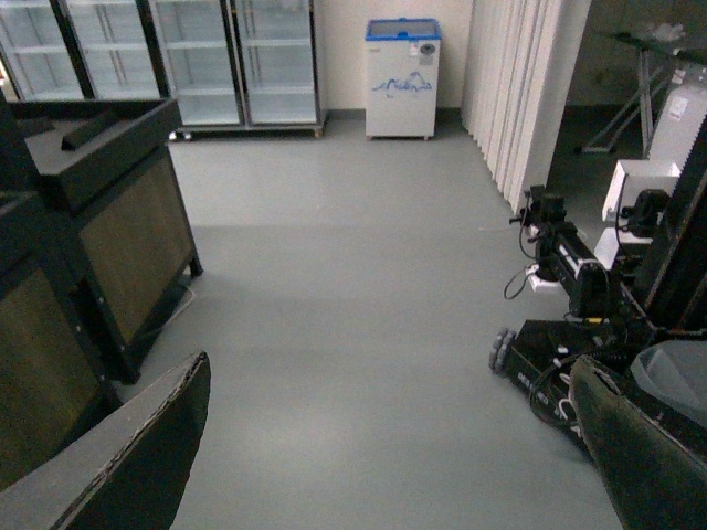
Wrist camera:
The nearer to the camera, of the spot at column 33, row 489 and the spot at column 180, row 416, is the spot at column 33, row 489.
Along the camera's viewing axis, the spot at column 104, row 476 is 64 millimeters out.
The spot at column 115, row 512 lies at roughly 67 millimeters from the camera.
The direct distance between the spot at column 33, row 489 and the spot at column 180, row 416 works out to 26 millimeters.
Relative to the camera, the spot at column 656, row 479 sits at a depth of 76 millimeters.
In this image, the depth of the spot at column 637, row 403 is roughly 81 millimeters.
